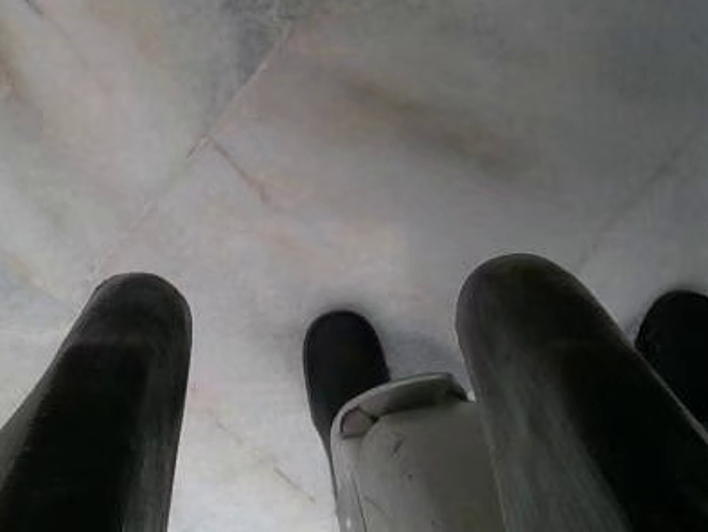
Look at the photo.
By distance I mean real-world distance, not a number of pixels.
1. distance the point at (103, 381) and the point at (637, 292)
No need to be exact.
64 cm
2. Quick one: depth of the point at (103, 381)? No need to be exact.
7 cm
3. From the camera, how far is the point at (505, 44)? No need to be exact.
64 cm
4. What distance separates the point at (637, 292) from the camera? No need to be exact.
65 cm
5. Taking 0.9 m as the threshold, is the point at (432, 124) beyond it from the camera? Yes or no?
No
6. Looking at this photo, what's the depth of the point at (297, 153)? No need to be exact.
62 cm
